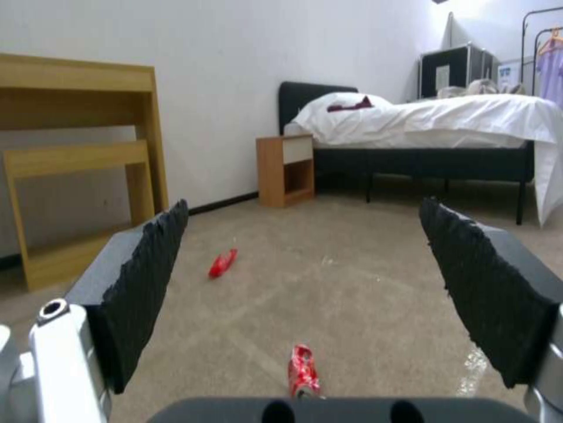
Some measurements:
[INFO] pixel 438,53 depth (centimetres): 472.7
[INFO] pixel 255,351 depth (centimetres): 85.6
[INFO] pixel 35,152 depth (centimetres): 132.2
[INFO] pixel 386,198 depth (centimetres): 237.1
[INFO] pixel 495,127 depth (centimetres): 161.7
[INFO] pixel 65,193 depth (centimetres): 177.6
